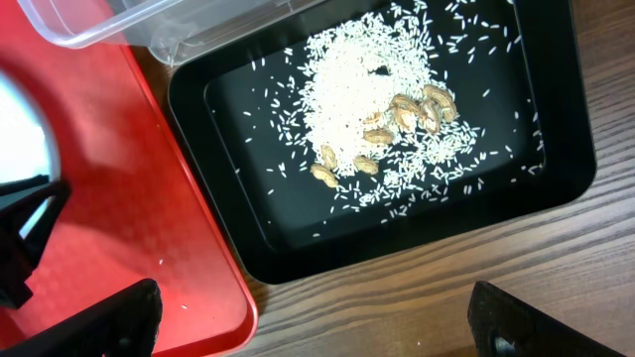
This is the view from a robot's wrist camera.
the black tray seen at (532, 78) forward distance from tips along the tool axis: 7.0 inches
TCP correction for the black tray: Right 6.4 inches; up 1.5 inches
